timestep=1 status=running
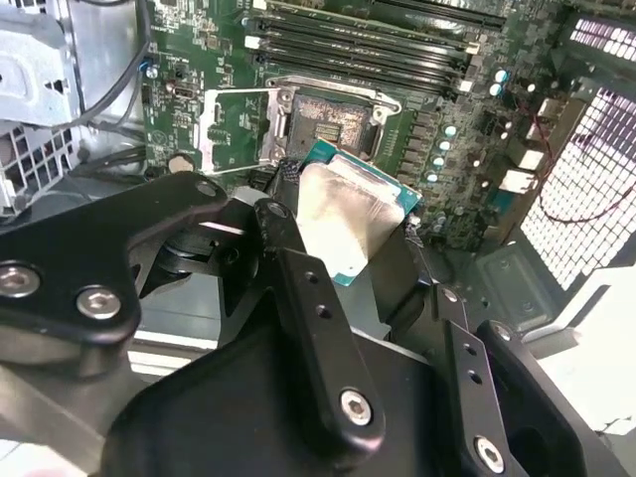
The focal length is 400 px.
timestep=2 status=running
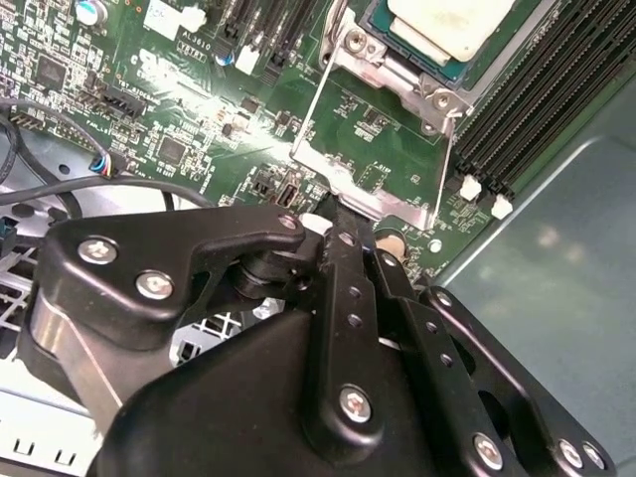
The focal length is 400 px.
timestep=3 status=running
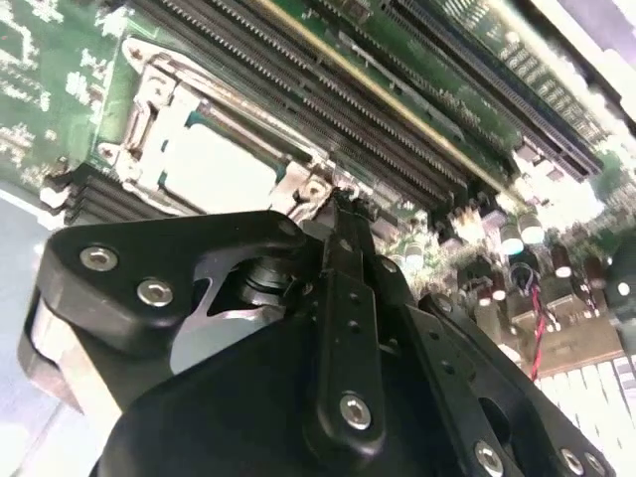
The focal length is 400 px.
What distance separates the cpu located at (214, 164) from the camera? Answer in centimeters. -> 16.0
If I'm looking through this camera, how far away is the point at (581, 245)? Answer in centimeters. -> 16.3
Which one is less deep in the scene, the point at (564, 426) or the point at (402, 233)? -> point at (564, 426)
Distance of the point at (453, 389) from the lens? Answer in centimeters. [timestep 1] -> 7.8
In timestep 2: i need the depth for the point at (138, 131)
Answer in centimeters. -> 18.5
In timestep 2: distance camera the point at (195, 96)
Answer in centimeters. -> 17.7
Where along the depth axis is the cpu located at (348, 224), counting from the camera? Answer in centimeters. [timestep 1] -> 14.9
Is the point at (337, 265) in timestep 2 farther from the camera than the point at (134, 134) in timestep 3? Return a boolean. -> false
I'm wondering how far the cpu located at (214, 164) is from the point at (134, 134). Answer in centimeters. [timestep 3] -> 3.5
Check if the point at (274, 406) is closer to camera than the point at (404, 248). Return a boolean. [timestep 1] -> true
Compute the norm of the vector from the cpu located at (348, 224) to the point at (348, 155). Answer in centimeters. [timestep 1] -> 2.6
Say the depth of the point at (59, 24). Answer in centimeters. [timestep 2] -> 16.0
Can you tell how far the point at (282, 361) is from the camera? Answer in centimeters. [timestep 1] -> 7.2
